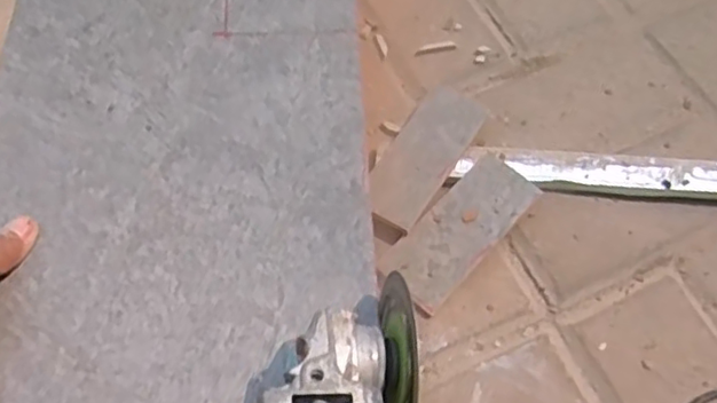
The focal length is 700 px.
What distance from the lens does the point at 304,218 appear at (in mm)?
470

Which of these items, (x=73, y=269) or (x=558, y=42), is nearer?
(x=73, y=269)

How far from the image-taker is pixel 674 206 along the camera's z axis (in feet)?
1.844

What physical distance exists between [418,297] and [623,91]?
27.8 centimetres

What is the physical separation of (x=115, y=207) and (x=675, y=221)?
0.428 metres

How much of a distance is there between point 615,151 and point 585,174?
0.158 ft

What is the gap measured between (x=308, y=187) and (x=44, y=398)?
0.211 m

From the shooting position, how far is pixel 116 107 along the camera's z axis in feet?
1.715

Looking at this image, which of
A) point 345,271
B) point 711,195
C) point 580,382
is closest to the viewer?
point 345,271

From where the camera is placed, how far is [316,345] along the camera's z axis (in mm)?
366

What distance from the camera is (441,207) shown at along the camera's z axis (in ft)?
1.801

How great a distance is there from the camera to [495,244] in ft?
1.781

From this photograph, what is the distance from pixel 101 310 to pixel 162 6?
10.51 inches

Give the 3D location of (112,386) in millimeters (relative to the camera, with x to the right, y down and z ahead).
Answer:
(-148, 111, 418)

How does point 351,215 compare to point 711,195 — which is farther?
point 711,195

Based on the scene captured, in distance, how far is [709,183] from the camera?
555 millimetres

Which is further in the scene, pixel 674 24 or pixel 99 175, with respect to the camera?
pixel 674 24

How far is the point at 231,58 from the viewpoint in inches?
21.38

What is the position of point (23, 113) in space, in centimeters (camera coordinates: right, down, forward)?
(-25.0, -6.5, 51.9)

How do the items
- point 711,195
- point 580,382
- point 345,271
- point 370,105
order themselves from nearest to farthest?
point 345,271, point 580,382, point 711,195, point 370,105

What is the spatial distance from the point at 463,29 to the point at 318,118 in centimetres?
22.6

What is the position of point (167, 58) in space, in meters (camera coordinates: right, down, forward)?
(-0.150, -0.112, 0.547)

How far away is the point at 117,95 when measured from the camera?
52.8 cm
